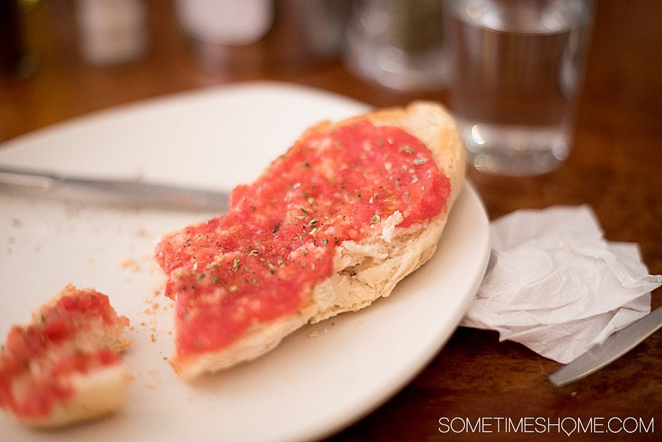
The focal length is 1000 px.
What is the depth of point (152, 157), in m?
0.447
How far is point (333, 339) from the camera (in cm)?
33.6
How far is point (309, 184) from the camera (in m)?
0.369
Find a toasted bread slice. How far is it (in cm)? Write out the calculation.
Location: (350, 255)
Edges: (183, 377), (461, 144)
Apparent span = √((461 − 183)² + (377 − 144)²) = 363 px
Physical span ≈ 12.5 cm
Depth = focal length × physical span / apparent span = 1000 × 12.5 / 363 = 34.4 cm
